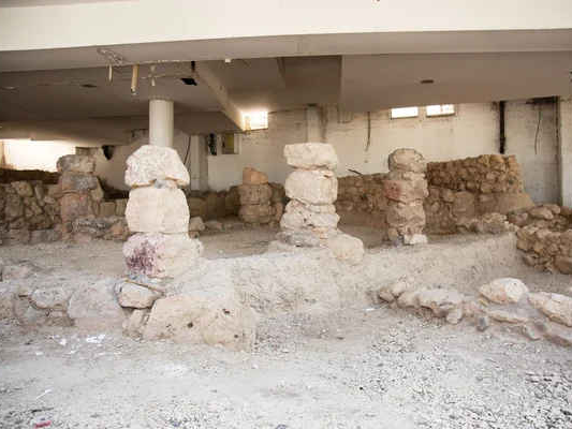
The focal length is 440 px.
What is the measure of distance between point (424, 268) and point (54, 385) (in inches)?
201

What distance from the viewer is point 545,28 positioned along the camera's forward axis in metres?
5.41

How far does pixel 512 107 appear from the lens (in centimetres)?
1189

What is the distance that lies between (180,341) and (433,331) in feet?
8.65

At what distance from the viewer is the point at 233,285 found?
4948 millimetres

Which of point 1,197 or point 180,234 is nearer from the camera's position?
point 180,234

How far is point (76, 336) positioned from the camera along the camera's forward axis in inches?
178

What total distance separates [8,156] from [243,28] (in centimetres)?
1417

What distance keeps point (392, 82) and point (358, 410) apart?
698 centimetres

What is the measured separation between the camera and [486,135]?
39.8 feet

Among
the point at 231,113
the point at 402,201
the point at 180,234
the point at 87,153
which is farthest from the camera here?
the point at 87,153

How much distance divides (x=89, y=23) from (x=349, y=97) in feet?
18.5

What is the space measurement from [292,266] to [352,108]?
22.1ft

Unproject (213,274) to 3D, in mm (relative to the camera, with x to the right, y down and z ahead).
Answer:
(-809, 662, 4950)

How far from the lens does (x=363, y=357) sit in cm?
423

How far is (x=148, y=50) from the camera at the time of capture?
6.25 m

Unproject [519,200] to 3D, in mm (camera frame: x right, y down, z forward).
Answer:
(5497, -340, 10264)

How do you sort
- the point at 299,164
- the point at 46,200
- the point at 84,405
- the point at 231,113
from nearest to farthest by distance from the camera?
the point at 84,405
the point at 299,164
the point at 46,200
the point at 231,113

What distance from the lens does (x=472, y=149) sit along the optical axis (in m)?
12.3

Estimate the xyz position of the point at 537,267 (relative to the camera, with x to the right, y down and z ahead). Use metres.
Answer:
(4.59, 0.97, 7.98)

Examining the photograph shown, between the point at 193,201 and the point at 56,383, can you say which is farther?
the point at 193,201

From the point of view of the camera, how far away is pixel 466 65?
7568 millimetres

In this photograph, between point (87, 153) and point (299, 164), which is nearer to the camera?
point (299, 164)
